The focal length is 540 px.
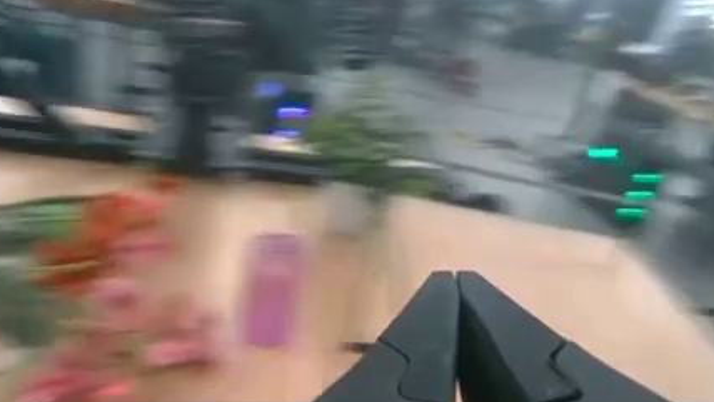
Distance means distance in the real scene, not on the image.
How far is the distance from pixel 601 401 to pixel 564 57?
3884 millimetres

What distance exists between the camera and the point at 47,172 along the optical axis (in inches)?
24.76

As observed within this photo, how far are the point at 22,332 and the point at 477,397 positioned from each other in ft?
1.353

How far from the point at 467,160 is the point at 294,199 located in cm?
344.0

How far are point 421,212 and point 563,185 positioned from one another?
3.541 meters

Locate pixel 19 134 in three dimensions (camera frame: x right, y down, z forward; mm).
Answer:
(-390, -77, 661)

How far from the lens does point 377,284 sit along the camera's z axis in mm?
558

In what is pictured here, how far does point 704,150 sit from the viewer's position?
305.7cm

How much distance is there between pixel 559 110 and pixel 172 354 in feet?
11.978

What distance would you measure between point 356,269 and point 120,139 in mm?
348

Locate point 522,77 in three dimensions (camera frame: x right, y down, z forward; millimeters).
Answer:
(1160, -859, 3706)

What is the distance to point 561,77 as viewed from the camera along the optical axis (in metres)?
3.590

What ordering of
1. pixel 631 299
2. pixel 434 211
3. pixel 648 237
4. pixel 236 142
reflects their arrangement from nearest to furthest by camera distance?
pixel 631 299 < pixel 434 211 < pixel 236 142 < pixel 648 237

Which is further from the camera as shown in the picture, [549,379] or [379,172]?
[379,172]

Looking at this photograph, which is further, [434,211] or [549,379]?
[434,211]

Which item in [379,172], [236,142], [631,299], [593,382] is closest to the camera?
[593,382]

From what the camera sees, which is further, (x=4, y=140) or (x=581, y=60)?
(x=581, y=60)

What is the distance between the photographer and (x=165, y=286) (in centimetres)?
48.6

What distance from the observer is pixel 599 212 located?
345.2cm

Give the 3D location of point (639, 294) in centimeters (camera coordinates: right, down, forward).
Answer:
(18.0, 5.9, 32.8)

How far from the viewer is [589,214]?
3494 mm

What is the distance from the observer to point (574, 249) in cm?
37.2

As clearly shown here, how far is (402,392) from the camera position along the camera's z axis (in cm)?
6.1
